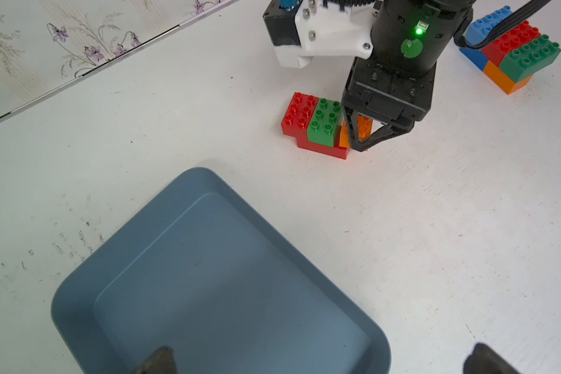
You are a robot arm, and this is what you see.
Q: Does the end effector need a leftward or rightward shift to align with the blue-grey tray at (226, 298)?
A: left
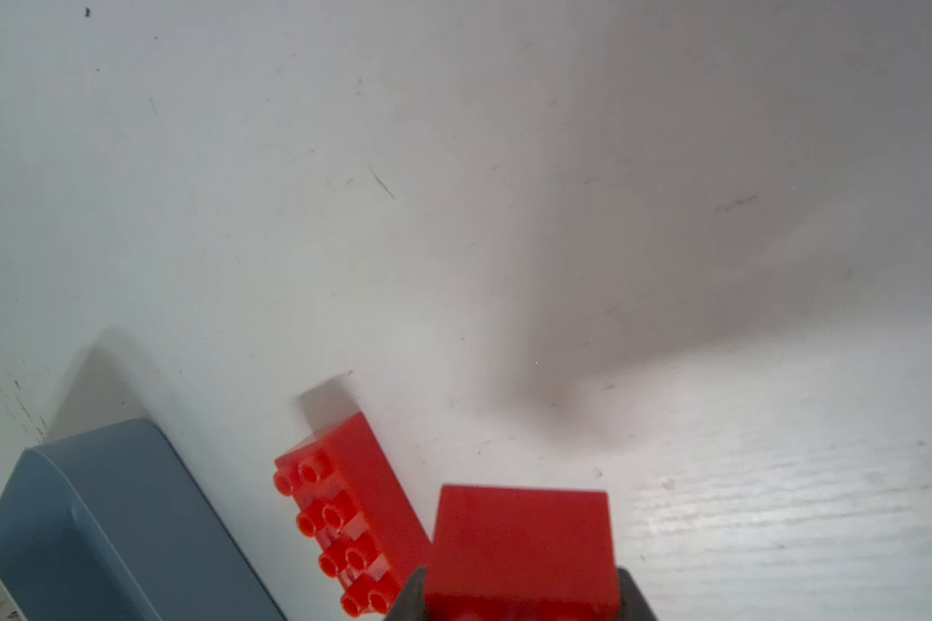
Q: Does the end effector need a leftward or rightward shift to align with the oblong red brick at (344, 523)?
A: left
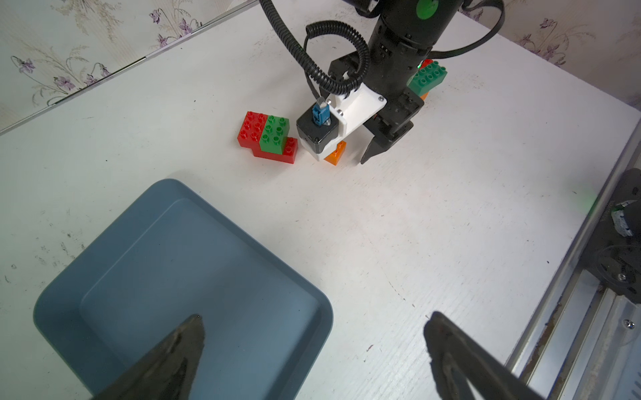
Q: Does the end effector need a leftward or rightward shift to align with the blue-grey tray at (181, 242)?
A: left
